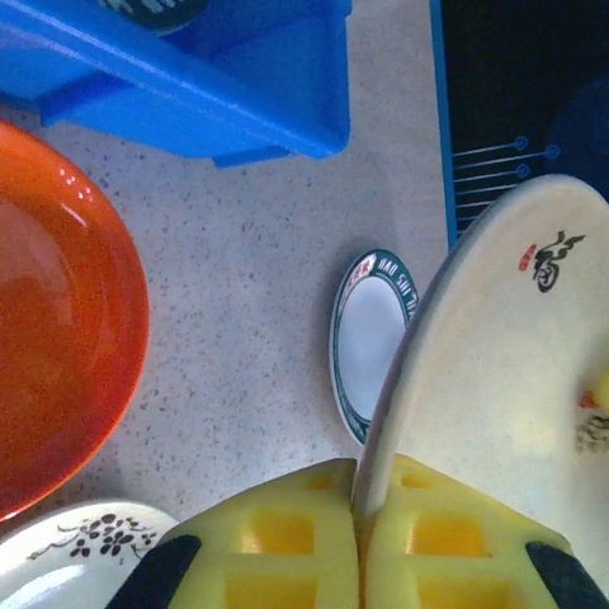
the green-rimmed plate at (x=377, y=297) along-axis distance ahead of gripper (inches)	14.0
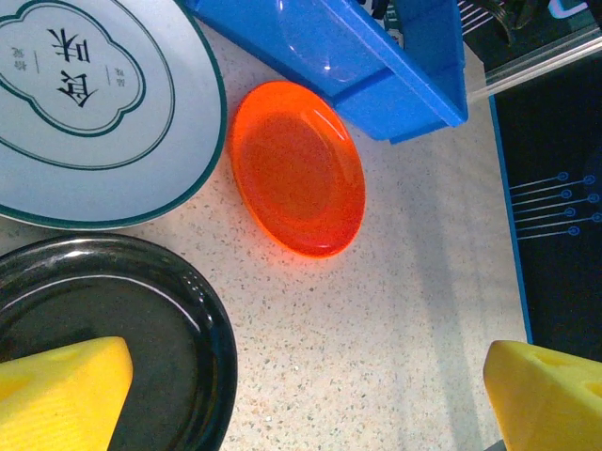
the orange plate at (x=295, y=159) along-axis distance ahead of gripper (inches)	9.4
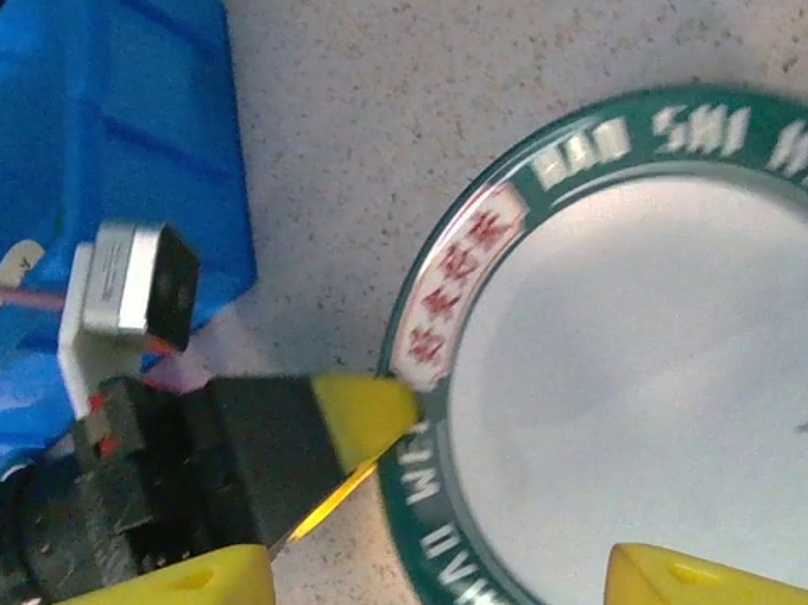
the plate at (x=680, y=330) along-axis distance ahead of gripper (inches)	4.1
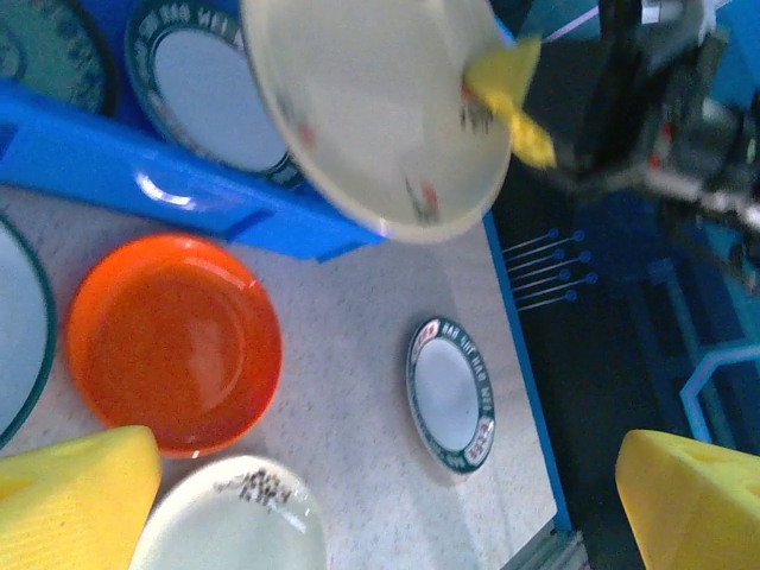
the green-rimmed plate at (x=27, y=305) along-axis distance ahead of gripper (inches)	5.7
